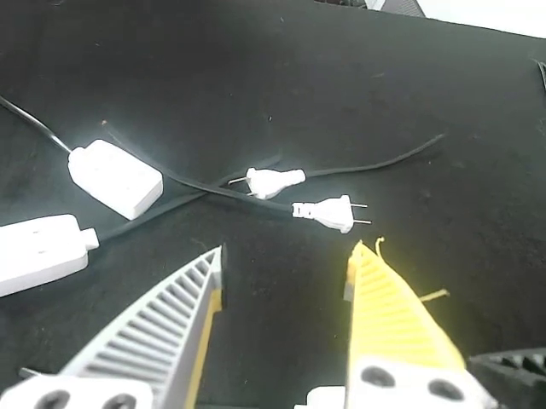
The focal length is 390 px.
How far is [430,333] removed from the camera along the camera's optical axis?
83mm

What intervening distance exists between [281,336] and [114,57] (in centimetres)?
23.6

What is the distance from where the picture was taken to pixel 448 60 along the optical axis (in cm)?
38.0

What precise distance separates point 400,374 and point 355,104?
280 mm

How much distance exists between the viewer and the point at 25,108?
0.26 m

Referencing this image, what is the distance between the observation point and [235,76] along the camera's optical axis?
1.023ft

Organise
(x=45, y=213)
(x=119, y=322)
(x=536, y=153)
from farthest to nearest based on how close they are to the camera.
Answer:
(x=536, y=153), (x=45, y=213), (x=119, y=322)

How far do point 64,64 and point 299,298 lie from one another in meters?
0.23

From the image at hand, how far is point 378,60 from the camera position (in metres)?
0.36

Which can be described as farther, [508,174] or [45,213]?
[508,174]

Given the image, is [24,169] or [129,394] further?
[24,169]

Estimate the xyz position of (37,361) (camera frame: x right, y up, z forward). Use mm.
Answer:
(-106, -77, 182)

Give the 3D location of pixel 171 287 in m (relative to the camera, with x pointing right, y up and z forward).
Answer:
(-0.024, -0.024, 0.102)

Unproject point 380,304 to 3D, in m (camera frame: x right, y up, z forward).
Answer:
(0.028, -0.026, 0.094)

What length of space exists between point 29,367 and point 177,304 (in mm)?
133

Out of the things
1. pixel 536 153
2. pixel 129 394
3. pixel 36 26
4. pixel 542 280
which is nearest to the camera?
pixel 129 394

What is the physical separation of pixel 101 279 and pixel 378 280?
0.519 ft

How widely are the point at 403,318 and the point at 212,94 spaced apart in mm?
244

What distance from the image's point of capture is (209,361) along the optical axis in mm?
197

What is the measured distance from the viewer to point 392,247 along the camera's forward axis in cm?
25.5

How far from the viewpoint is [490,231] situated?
0.28m

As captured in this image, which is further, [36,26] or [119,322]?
[36,26]

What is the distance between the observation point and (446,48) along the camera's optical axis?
0.39 metres
